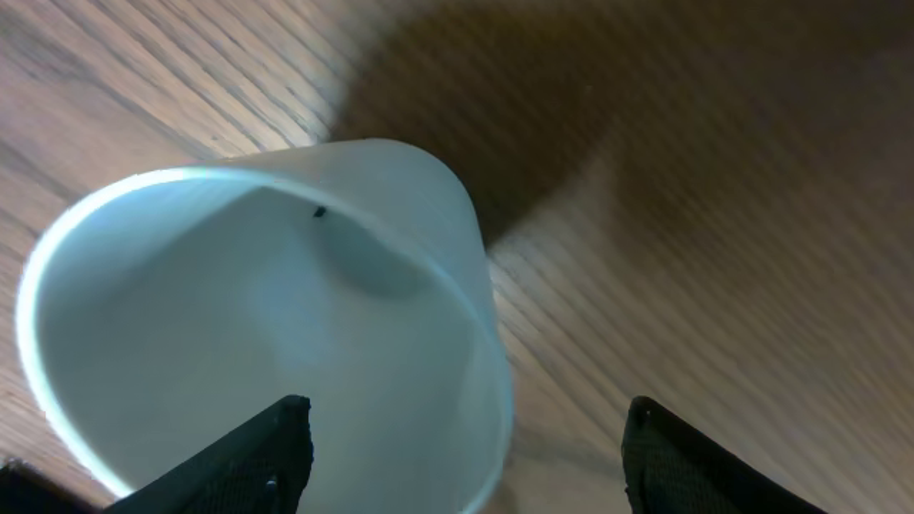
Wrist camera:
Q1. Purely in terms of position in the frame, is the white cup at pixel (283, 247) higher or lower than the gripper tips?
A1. higher

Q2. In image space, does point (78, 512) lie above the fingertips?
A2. no

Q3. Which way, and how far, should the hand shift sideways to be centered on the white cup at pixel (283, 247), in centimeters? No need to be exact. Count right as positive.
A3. -5

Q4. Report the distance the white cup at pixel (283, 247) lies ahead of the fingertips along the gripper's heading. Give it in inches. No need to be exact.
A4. 2

